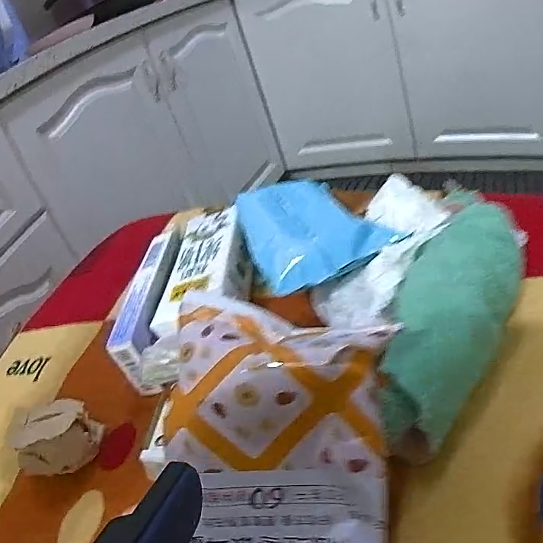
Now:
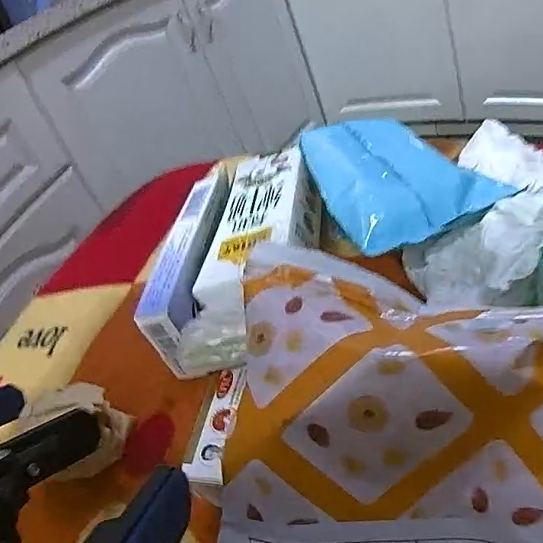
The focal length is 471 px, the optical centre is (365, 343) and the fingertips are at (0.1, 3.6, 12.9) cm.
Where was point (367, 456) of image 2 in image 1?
[250, 425]
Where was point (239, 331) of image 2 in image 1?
[181, 353]
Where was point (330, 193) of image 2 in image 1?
[256, 246]
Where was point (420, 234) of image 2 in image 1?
[320, 277]
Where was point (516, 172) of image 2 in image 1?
[412, 220]
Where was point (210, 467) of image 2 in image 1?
[160, 450]
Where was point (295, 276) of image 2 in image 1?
[210, 312]
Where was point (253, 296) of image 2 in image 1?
[183, 326]
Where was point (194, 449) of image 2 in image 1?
[150, 441]
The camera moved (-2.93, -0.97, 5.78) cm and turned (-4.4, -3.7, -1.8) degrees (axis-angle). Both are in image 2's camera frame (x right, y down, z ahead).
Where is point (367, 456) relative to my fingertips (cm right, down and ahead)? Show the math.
Match in image 1: (250, 425)
Lens distortion: small
Without the rotation = (250, 425) rotated by (4.4, 3.7, 1.8) degrees = (281, 384)
Parallax in x = 281 - 367 = -86 px
Pixels from centre = 281 - 365 = -84 px
Depth = (focal length · move right - pixels from centre · move ahead) / parallax = (471 · (-2.93) - (-84) · 5.78) / (-86) = (-1380.03 - (-485.52)) / (-86) = -894.51 / (-86) = 10.4 cm
Right of the camera = (x - centre x) · depth / focal length = (367 - 365) · 10.4 / 471 = 0.0 cm
Down from the camera = (y - centre y) · depth / focal length = (456 - 343) · 10.4 / 471 = 2.5 cm
From the fingertips = (right, down, depth) - fingertips = (0.0, 2.5, 10.4) - (0.1, 3.6, 12.9) = (-0.1, -1.1, -2.5) cm
Is that point where the fingertips would close? maybe
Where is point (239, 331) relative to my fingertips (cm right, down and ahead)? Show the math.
Match in image 1: (181, 353)
Lens distortion: too large to triangulate
Depth ≈ 15.6 cm
Right of the camera = (x - centre x) · depth / focal length = (239 - 365) · 15.6 / 471 = -4.2 cm
Down from the camera = (y - centre y) · depth / focal length = (331 - 343) · 15.6 / 471 = -0.4 cm
From the fingertips = (right, down, depth) - fingertips = (-4.2, -0.4, 15.6) - (0.1, 3.6, 12.9) = (-4.3, -4.0, 2.7) cm
Is that point where the fingertips would close? no
